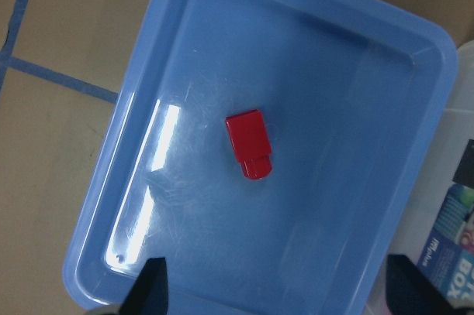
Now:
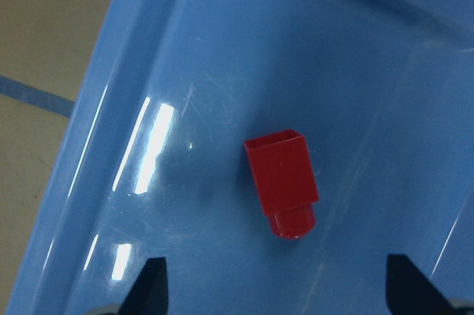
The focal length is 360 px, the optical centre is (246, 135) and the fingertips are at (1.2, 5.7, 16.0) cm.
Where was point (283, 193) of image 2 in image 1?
[249, 147]
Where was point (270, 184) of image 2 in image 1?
[240, 142]
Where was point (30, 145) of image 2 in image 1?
[87, 121]
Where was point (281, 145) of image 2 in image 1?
[246, 117]
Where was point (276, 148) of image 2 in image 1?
[243, 119]
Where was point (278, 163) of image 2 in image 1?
[245, 129]
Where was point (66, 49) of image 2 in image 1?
[111, 59]
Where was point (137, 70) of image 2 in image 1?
[155, 73]
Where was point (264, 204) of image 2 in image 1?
[237, 155]
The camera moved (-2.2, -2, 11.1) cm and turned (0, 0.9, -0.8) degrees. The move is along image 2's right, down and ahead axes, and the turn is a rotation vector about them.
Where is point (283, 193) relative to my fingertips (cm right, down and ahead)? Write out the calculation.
Match in image 1: (249, 147)
Lens distortion: small
Without the rotation = (249, 147) rotated by (0, -0.9, 0.8) degrees = (243, 147)
Shift in y = 147 - 193 = -46 px
Pixels from centre = 147 - 135 = 12 px
Depth = (focal length * move down - pixels from centre * move ahead) / shift = (360 * (-2) - 12 * 11.1) / (-46) = (-720 - 133.2) / (-46) = -853.2 / (-46) = 18.5 cm
Right of the camera = (x - centre x) * depth / focal length = (283 - 246) * 18.5 / 360 = 1.9 cm
Down from the camera = (y - centre y) * depth / focal length = (193 - 135) * 18.5 / 360 = 3.0 cm
Offset = (right, down, depth) - fingertips = (1.9, 3.0, 18.5) - (1.2, 5.7, 16.0) = (0.7, -2.7, 2.5) cm
If I closed now, would that point be between the fingertips? no
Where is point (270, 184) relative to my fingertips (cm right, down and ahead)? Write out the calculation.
Match in image 1: (240, 142)
Lens distortion: small
Without the rotation = (240, 142) rotated by (0, -0.9, 0.8) degrees = (234, 142)
Shift in y = 142 - 184 = -42 px
Pixels from centre = 142 - 135 = 7 px
Depth = (focal length * move down - pixels from centre * move ahead) / shift = (360 * (-2) - 7 * 11.1) / (-42) = (-720 - 77.7) / (-42) = -797.7 / (-42) = 19.0 cm
Right of the camera = (x - centre x) * depth / focal length = (270 - 246) * 19.0 / 360 = 1.3 cm
Down from the camera = (y - centre y) * depth / focal length = (184 - 135) * 19.0 / 360 = 2.6 cm
Offset = (right, down, depth) - fingertips = (1.3, 2.6, 19.0) - (1.2, 5.7, 16.0) = (0.1, -3.1, 3.0) cm
If I closed now, would that point be between the fingertips? no
